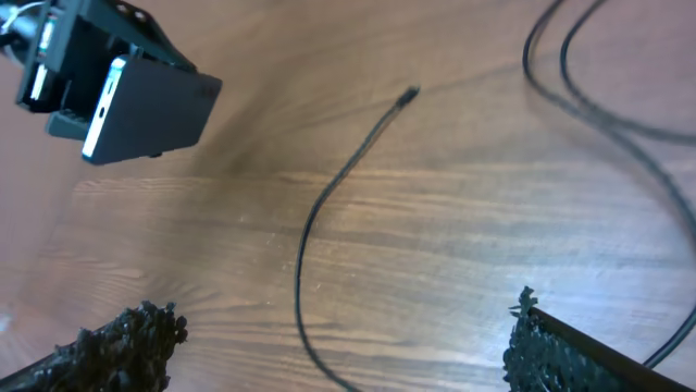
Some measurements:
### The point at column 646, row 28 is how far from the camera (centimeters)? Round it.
About 30 cm.

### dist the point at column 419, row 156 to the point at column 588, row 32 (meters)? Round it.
Around 0.19 m.

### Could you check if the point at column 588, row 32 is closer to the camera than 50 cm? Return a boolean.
true

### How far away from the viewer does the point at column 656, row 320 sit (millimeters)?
I'd estimate 223 mm.

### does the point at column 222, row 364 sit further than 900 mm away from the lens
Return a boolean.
false

